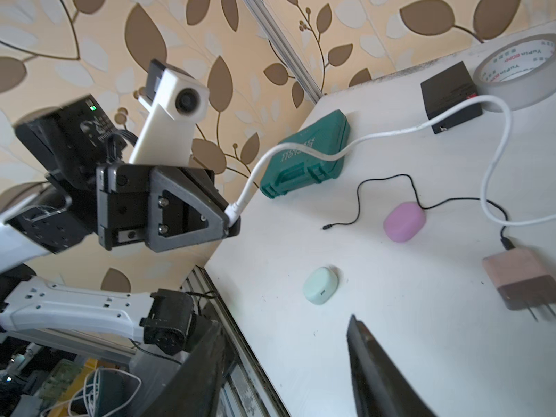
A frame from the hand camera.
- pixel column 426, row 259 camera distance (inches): 12
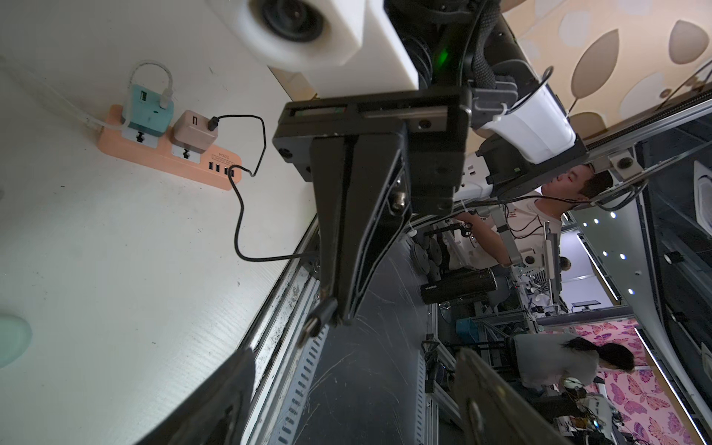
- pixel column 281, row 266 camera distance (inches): 17
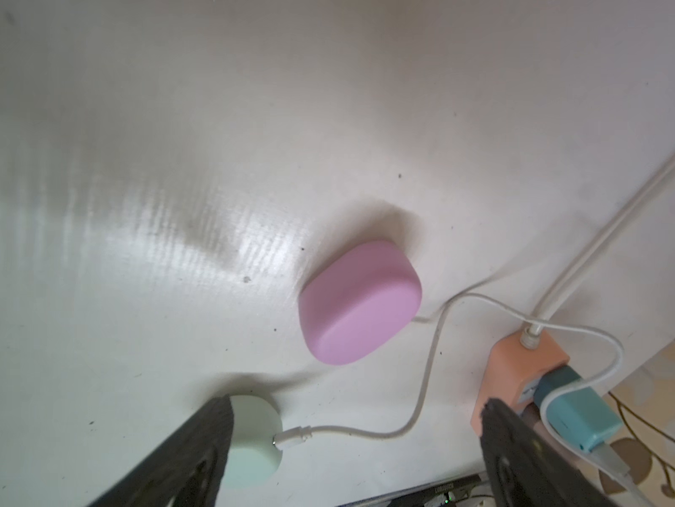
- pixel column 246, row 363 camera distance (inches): 6
